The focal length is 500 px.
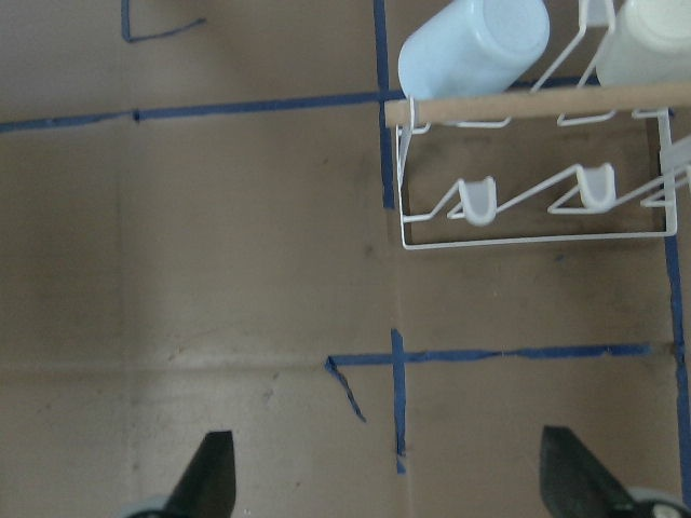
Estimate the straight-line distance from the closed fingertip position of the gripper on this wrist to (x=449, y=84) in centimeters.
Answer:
23.9

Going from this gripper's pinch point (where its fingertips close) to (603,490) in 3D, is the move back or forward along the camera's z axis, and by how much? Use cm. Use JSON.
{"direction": "back", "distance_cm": 4.9}

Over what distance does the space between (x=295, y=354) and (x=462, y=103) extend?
10.63 inches

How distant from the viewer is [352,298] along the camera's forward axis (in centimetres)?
44.9

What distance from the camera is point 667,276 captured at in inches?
16.82

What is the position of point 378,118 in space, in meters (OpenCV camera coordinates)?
(0.028, -0.127, 0.454)

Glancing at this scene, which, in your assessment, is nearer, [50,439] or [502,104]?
[502,104]

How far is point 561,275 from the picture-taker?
0.435m

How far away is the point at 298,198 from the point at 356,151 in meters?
0.067

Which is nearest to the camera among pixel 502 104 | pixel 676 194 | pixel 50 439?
pixel 502 104

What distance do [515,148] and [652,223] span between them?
0.435 ft

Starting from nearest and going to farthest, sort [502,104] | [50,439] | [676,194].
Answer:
[502,104], [676,194], [50,439]

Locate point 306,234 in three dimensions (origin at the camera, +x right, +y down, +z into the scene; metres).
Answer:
(-0.038, -0.022, 0.455)

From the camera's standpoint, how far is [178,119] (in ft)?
1.541

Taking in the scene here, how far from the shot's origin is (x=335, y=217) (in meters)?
0.453

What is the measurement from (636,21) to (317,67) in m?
0.261

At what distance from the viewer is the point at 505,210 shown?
440 millimetres

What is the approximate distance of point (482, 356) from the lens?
43.7cm

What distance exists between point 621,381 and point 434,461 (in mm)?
173

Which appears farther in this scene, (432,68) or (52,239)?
(52,239)

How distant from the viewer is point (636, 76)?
319 mm

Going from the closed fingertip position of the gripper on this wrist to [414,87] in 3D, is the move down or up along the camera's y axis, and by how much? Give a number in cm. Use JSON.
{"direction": "up", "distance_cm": 17.5}

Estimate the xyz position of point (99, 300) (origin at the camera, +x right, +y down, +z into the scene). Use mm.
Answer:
(-231, 39, 468)

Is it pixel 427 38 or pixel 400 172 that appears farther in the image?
pixel 400 172

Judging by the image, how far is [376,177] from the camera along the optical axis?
45.1cm

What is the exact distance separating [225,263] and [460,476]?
28.0 cm

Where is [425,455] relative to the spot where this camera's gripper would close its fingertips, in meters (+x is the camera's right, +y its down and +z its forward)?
(0.056, 0.114, 0.278)
